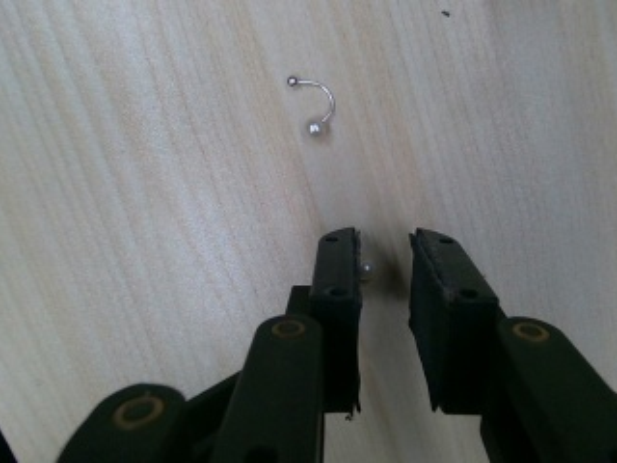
* **pixel (89, 288) depth value:** 4.6 in
* **depth reading for the curved earring at (315, 128):** 4.1 in
* **true distance pixel (220, 226) to the curved earring at (315, 128):** 1.4 in
* **range to pixel (220, 226):** 4.4 in
